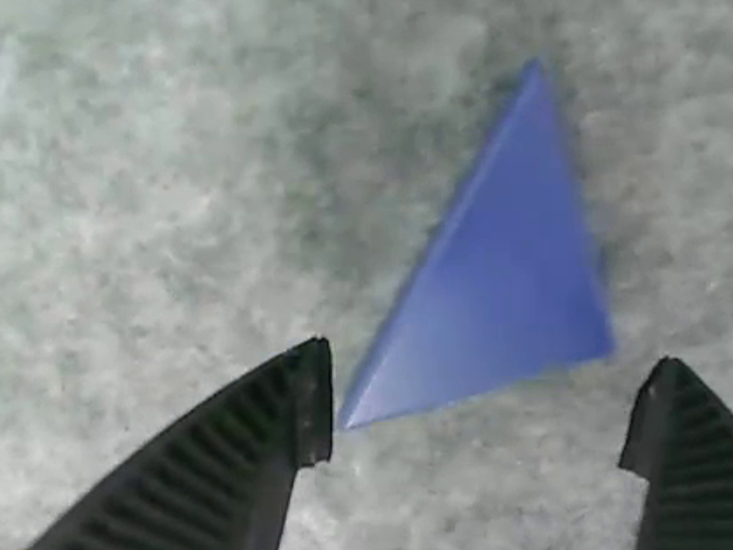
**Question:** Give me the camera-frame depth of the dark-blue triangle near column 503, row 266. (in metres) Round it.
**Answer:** Maybe 0.12 metres.

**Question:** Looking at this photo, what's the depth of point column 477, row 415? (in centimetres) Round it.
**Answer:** It's about 14 centimetres away.

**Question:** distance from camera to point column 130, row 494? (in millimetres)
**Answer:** Its depth is about 93 millimetres.

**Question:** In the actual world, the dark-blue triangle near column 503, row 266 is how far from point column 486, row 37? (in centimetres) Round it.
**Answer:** That's roughly 4 centimetres.

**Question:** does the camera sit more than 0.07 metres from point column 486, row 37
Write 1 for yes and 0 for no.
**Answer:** 1

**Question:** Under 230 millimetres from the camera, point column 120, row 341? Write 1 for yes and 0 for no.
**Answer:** 1

